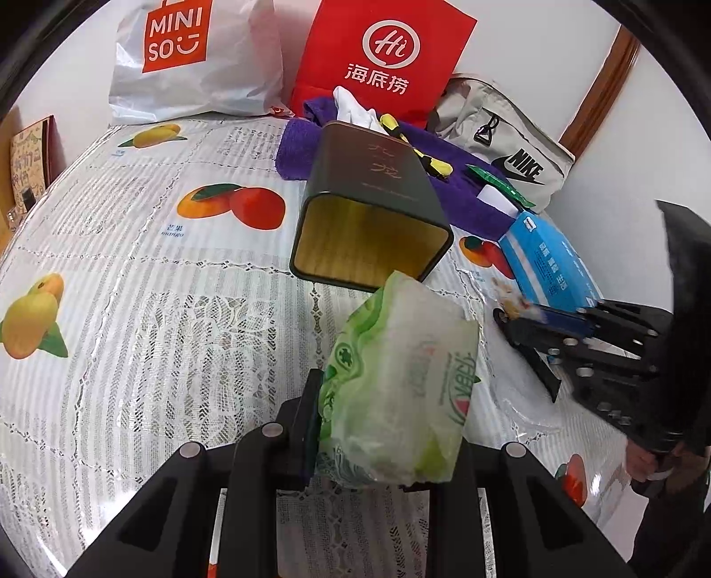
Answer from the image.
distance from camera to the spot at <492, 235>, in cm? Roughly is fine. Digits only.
27
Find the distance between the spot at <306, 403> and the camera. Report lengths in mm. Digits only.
89
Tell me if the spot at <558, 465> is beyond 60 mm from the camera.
yes
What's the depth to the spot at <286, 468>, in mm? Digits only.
66
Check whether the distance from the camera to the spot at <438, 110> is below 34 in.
yes
